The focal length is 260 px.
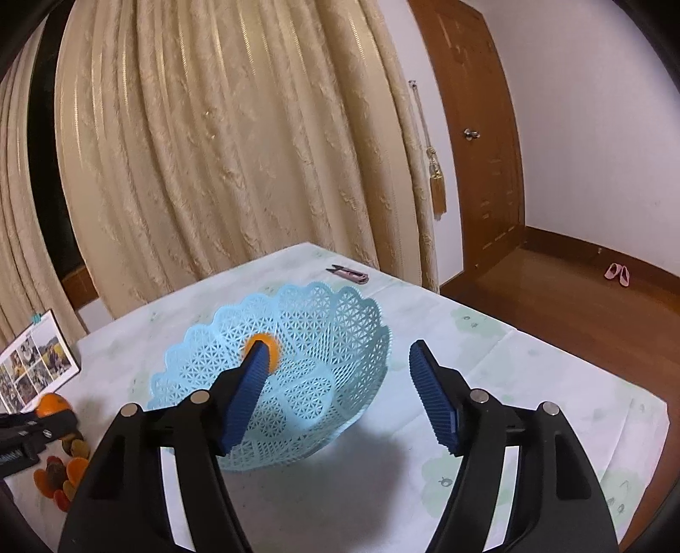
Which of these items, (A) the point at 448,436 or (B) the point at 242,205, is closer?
(A) the point at 448,436

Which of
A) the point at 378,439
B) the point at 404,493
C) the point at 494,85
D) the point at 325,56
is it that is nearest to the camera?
the point at 404,493

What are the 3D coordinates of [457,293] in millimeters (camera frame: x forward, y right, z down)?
(1501, 747, 89)

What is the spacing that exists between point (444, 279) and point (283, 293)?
4.203 feet

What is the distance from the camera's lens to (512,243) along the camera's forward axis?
1767mm

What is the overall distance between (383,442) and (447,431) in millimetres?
110

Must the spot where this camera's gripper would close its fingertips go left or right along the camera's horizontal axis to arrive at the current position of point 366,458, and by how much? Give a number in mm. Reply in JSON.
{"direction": "right", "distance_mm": 19}

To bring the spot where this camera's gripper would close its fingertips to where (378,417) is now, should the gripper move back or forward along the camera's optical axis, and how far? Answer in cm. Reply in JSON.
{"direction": "forward", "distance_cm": 4.6}

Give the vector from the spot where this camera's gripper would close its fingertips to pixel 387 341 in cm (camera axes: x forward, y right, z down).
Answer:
(3.9, 3.3, 0.5)

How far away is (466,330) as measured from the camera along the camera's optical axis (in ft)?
0.764

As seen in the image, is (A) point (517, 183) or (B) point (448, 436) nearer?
(B) point (448, 436)

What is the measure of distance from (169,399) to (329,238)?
72.4 centimetres

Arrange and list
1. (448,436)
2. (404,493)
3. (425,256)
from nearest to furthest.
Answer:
1. (448,436)
2. (404,493)
3. (425,256)

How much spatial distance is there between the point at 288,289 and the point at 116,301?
66.5 centimetres

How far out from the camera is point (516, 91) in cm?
129.8

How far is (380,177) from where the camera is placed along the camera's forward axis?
838 millimetres

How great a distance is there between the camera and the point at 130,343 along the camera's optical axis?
1.195ft

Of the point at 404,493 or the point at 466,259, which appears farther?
the point at 466,259

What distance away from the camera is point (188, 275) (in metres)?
0.729

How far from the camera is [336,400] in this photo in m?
0.196

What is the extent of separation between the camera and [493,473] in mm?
41

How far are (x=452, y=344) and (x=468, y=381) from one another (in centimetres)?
4.8

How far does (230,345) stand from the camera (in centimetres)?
26.6

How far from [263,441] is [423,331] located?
181 mm

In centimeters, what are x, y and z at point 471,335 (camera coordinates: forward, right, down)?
(22.4, 12.9, 5.4)

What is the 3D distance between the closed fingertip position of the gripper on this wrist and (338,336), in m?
0.121

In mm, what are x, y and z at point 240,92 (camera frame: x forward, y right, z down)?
(619, -299, -579)
